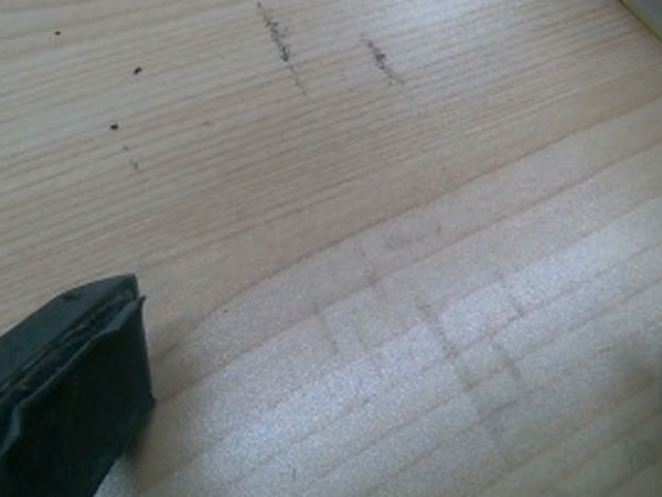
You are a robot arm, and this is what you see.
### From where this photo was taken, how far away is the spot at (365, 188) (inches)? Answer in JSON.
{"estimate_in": 4.6}

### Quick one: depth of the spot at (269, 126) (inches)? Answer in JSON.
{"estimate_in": 5.0}

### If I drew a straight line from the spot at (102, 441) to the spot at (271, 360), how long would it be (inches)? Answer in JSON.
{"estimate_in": 1.4}

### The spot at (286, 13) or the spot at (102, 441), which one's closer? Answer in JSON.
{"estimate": "spot at (102, 441)"}

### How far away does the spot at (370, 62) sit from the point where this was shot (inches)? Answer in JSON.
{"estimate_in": 5.3}

